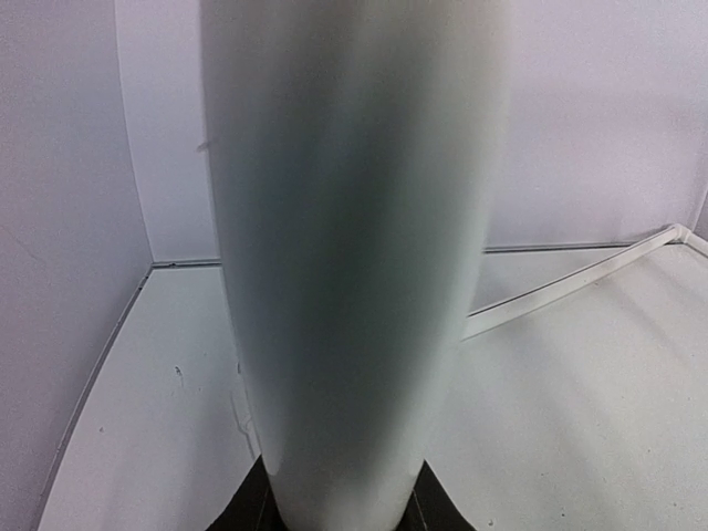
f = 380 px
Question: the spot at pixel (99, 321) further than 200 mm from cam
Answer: yes

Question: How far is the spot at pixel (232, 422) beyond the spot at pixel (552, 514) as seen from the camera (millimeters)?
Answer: roughly 85 mm

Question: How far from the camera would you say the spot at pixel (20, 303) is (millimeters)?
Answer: roughly 232 mm

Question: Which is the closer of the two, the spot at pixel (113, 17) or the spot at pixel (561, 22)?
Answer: the spot at pixel (113, 17)

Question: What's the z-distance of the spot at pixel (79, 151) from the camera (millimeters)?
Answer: roughly 325 mm

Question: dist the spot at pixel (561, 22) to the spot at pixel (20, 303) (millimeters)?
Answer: roughly 728 mm

